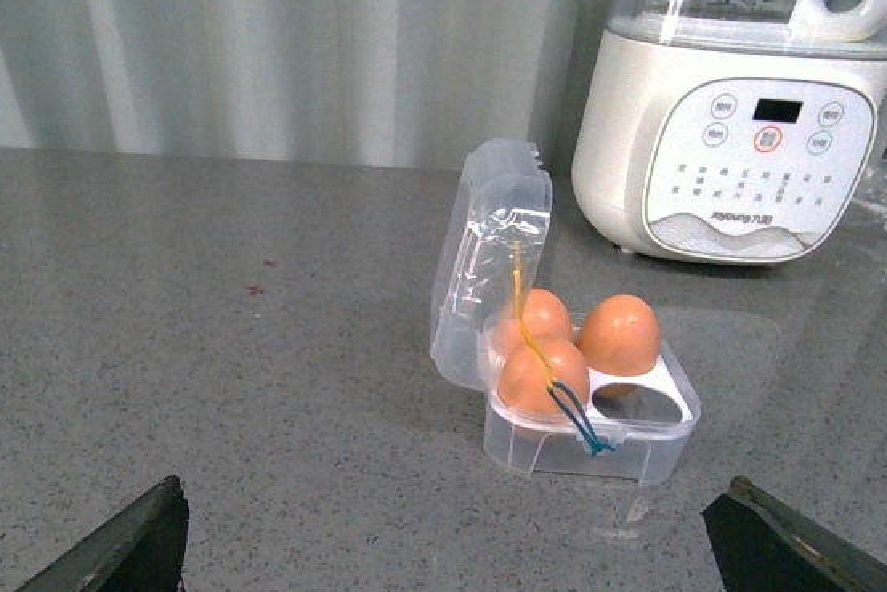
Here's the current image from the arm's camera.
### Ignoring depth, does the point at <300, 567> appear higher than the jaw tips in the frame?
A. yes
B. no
B. no

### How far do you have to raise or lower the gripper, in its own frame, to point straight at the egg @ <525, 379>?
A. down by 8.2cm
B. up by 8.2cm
A. down by 8.2cm

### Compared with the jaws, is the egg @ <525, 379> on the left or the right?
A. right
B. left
A. right

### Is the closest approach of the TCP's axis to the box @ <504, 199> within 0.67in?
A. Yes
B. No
B. No

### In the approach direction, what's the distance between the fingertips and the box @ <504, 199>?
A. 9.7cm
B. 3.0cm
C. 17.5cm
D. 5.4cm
C. 17.5cm

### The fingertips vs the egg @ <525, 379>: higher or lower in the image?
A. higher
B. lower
B. lower

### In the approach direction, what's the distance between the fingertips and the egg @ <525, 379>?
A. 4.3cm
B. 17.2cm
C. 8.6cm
B. 17.2cm

